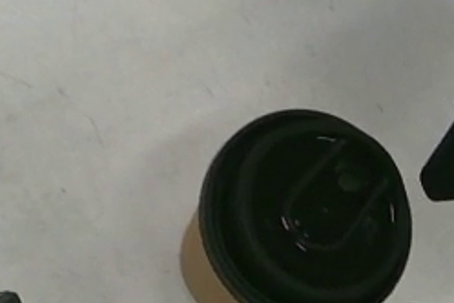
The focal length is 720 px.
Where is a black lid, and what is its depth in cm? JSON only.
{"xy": [301, 205], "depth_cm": 27.2}
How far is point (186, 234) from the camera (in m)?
0.36
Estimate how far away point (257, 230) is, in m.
0.26
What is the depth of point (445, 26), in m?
0.46
